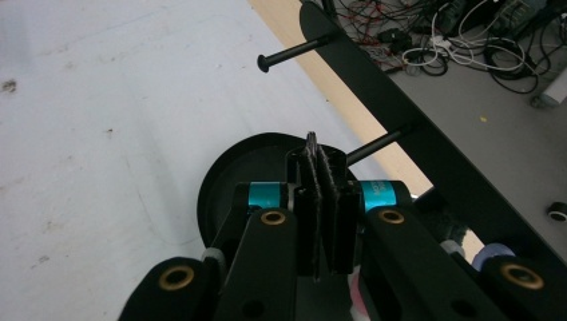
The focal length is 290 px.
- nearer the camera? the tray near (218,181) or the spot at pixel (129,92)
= tray near (218,181)
